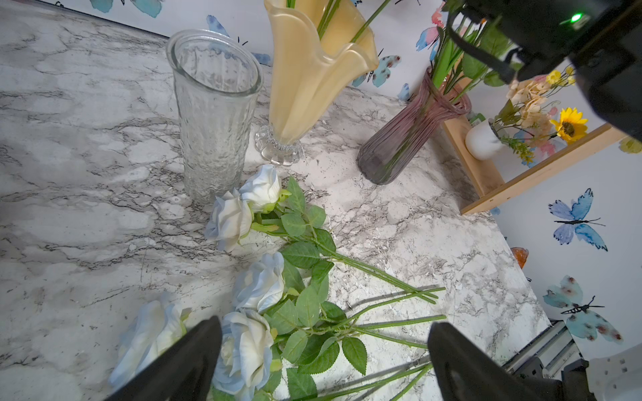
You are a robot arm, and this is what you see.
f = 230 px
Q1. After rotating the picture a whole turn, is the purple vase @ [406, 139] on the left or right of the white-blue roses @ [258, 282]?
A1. Right

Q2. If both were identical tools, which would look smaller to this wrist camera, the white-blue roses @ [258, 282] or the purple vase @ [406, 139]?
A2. The purple vase

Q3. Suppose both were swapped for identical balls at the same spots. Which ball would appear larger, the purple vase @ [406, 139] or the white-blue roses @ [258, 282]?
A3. The white-blue roses

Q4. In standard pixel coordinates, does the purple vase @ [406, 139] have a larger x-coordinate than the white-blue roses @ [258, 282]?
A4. Yes

